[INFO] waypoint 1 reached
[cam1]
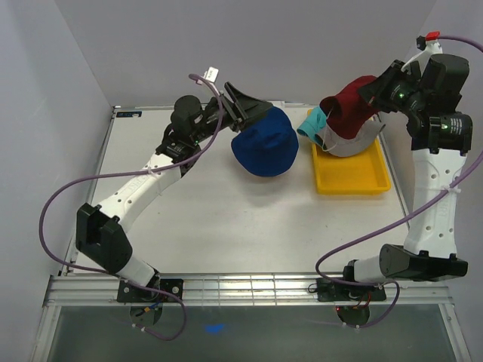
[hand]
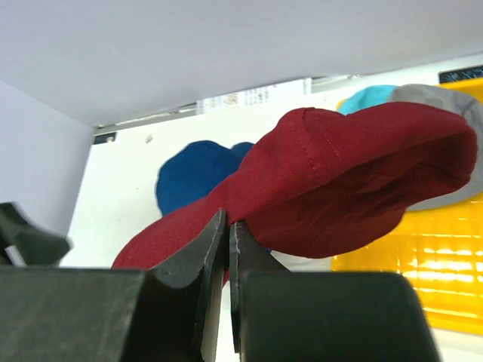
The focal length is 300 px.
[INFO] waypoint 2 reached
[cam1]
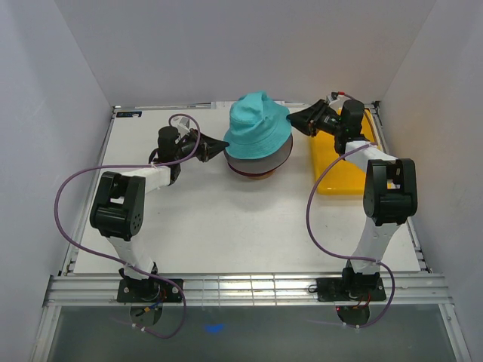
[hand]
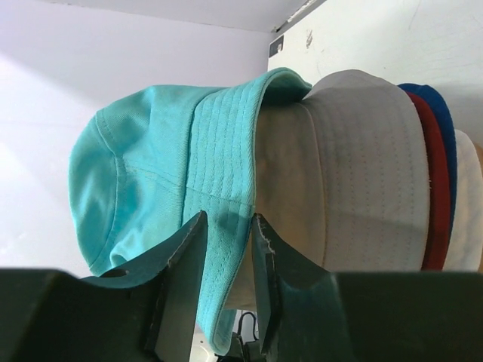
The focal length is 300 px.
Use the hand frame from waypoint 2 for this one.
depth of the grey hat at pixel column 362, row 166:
15.7 cm
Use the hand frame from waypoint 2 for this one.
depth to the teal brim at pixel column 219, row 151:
14.7 cm
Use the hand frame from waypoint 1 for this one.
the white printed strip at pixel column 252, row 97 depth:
75.4 cm
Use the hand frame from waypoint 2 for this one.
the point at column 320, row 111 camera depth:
17.1 cm
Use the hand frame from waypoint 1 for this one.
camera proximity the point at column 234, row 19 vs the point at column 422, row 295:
the point at column 422, row 295
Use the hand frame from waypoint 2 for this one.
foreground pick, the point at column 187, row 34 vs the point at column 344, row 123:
the point at column 344, row 123
